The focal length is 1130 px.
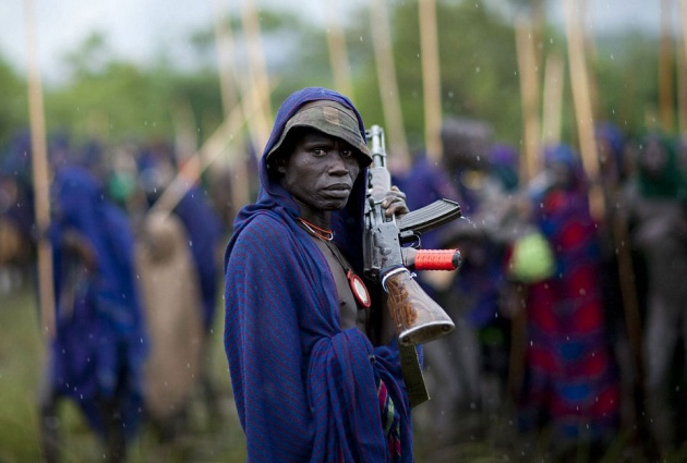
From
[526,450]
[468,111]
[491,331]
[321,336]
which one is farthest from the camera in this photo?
[468,111]

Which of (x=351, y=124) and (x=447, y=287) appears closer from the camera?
(x=351, y=124)

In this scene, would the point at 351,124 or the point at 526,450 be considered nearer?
the point at 351,124

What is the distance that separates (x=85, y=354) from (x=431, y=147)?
310 centimetres

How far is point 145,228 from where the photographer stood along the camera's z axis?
8.86m

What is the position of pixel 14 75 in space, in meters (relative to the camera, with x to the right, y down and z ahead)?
(-9.23, -4.38, 31.69)

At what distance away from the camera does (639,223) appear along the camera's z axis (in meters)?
7.48

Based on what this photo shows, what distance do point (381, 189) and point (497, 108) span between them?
42.0 feet

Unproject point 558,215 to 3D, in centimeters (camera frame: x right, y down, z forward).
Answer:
(150, -11, 785)

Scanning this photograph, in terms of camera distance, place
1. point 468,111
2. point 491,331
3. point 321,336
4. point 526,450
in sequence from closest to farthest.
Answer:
1. point 321,336
2. point 526,450
3. point 491,331
4. point 468,111

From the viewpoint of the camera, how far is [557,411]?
7902mm

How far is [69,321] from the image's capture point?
7.43 metres

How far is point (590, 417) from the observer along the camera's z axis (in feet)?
24.9

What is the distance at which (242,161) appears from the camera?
10.3 meters

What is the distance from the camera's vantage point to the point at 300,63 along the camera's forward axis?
3123 cm

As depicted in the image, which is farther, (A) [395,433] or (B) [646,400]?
(B) [646,400]

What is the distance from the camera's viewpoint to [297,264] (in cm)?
327

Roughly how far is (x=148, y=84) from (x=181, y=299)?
24.5 metres

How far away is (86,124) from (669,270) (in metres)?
22.3

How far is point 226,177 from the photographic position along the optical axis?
43.4 feet

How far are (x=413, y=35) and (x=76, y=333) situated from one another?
9861mm

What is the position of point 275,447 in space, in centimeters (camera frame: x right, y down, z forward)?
(-19, 61, 318)

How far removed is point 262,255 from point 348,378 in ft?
1.41
